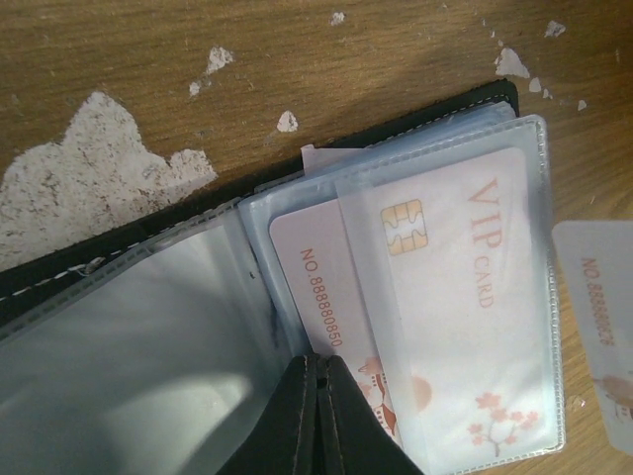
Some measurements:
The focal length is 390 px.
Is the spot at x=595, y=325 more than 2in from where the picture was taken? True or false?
true
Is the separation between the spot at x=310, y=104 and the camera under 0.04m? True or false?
false
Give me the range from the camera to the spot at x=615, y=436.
about 10.9cm
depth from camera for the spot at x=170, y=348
about 7.4cm
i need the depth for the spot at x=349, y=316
about 8.6cm
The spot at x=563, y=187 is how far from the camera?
about 12.7cm
